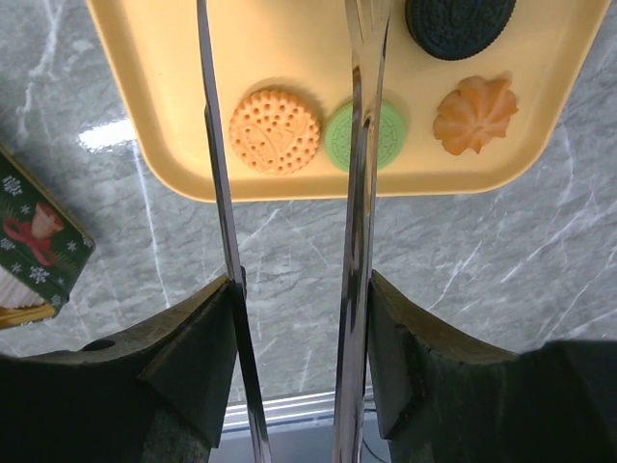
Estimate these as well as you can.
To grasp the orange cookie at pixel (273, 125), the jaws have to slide left.
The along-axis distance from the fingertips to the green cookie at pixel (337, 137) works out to 3.4 inches.
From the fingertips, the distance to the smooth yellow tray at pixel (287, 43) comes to 4.4 inches.
